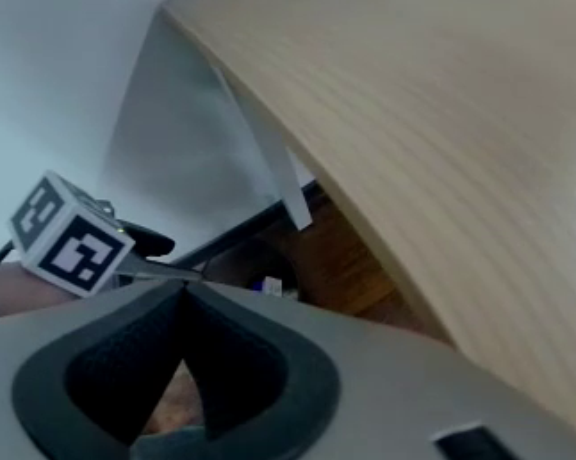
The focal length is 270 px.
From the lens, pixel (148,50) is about 12 inches away.
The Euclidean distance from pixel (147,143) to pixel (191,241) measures 17 inches.
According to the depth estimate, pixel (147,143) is 17 inches from the camera.
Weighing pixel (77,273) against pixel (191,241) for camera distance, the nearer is pixel (77,273).
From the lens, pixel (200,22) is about 8 inches away.
